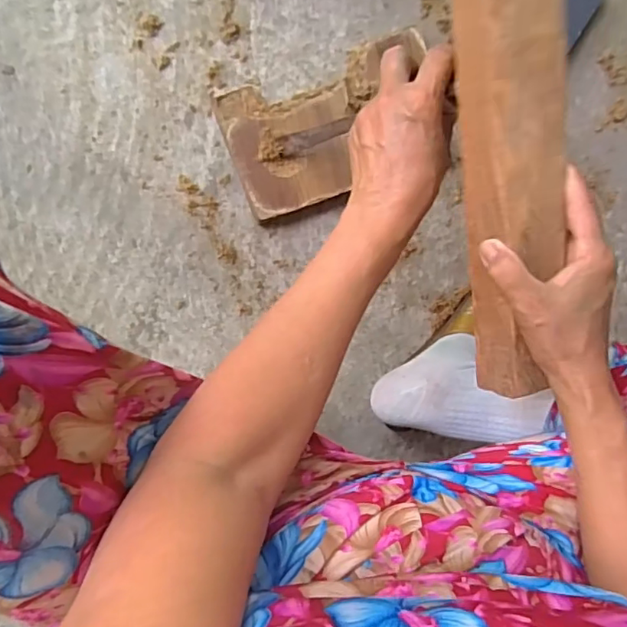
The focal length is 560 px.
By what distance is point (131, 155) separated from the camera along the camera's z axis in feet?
1.822

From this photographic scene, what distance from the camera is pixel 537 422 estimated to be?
471 mm

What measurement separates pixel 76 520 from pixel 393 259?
0.249m

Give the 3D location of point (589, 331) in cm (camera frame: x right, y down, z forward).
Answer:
(17.6, 1.3, 35.4)

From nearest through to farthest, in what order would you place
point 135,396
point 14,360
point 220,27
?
point 14,360, point 135,396, point 220,27

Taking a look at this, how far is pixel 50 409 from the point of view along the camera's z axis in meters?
0.244

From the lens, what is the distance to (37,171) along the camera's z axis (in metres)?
0.542

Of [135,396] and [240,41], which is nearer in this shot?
[135,396]

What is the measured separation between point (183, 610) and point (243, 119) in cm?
44.8

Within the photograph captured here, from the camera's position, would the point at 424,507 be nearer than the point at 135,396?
No

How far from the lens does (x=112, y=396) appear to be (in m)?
0.287

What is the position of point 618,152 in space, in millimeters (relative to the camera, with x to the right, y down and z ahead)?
(341, -175, 634)

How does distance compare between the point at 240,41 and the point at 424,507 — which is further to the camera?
the point at 240,41

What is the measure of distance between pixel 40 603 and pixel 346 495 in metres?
0.174

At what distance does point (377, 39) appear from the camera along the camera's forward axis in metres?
0.564

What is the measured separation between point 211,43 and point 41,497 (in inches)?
17.95

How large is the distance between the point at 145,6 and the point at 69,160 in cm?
15.5

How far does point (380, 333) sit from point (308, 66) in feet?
0.916

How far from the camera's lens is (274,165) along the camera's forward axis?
0.562 metres

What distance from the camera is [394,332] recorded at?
2.056 ft

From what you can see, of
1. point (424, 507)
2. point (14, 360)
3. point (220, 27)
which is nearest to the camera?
point (14, 360)

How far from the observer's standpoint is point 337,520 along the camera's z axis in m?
0.326

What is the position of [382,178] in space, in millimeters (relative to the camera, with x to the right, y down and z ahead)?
(48, -90, 394)
